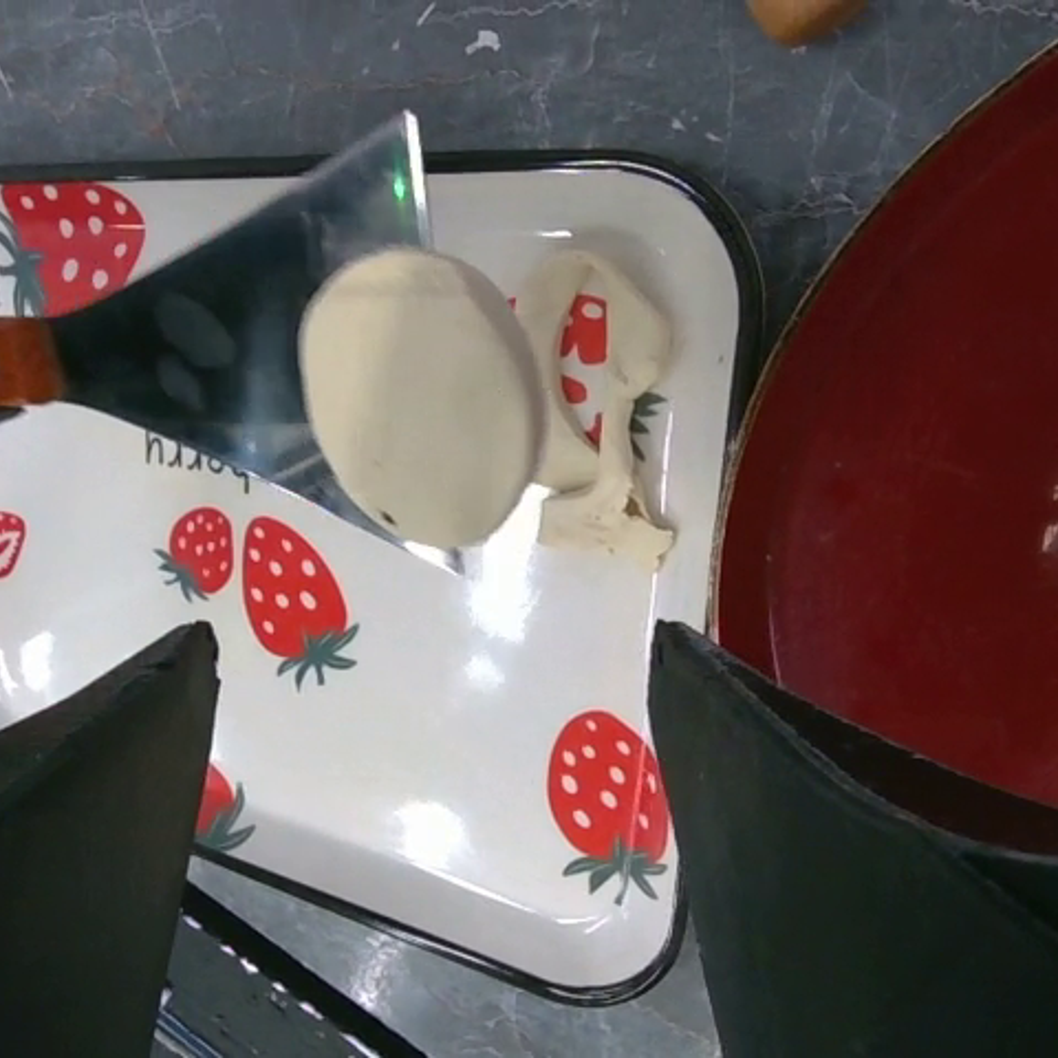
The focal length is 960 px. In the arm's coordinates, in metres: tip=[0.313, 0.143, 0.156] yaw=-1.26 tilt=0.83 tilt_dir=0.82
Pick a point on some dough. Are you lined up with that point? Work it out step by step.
Dough: at (598, 519)
Going straight down, the gripper lands at: (675, 508)
Offset right in the image ≈ -0.021 m
Offset up in the image ≈ -0.004 m
Image right, in the arm's axes = (cos(yaw), sin(yaw)) = (cos(-1.26), sin(-1.26)) = (0.306, -0.952)
Image up, in the arm's axes = (-sin(yaw), cos(yaw)) = (0.952, 0.306)
Move = offset right × image right + offset up × image up = -0.021 × (0.306, -0.952) + (-0.004) × (0.952, 0.306) = (-0.010, 0.019) m
New position = tip + move = (0.313, 0.143) + (-0.010, 0.019) = (0.303, 0.162) m
Length of the move = √((-0.010)² + 0.019²) = 0.021 m
Lined up (within 0.02 m)? 0.021 ≥ 0.02, so no
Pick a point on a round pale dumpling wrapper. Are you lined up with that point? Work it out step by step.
Round pale dumpling wrapper: at (422, 397)
Going straight down, the gripper lands at: (675, 508)
Offset right in the image ≈ -0.014 m
Offset up in the image ≈ 0.037 m
Image right, in the arm's axes = (cos(yaw), sin(yaw)) = (cos(-1.26), sin(-1.26)) = (0.306, -0.952)
Image up, in the arm's axes = (-sin(yaw), cos(yaw)) = (0.952, 0.306)
Move = offset right × image right + offset up × image up = -0.014 × (0.306, -0.952) + 0.037 × (0.952, 0.306) = (0.031, 0.025) m
New position = tip + move = (0.313, 0.143) + (0.031, 0.025) = (0.344, 0.168) m
Length of the move = √(0.031² + 0.025²) = 0.040 m
Lined up (within 0.02 m)? 0.040 ≥ 0.02, so no
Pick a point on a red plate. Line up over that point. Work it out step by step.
Red plate: at (1052, 556)
Going straight down, the gripper lands at: (675, 508)
Offset right in the image ≈ 0.094 m
Offset up in the image ≈ -0.005 m
Image right, in the arm's axes = (cos(yaw), sin(yaw)) = (cos(-1.26), sin(-1.26)) = (0.306, -0.952)
Image up, in the arm's axes = (-sin(yaw), cos(yaw)) = (0.952, 0.306)
Move = offset right × image right + offset up × image up = 0.094 × (0.306, -0.952) + (-0.005) × (0.952, 0.306) = (0.024, -0.091) m
New position = tip + move = (0.313, 0.143) + (0.024, -0.091) = (0.337, 0.052) m
Length of the move = √(0.024² + (-0.091)²) = 0.094 m
Lined up already (within 0.02 m)? 0.094 ≥ 0.02, so no
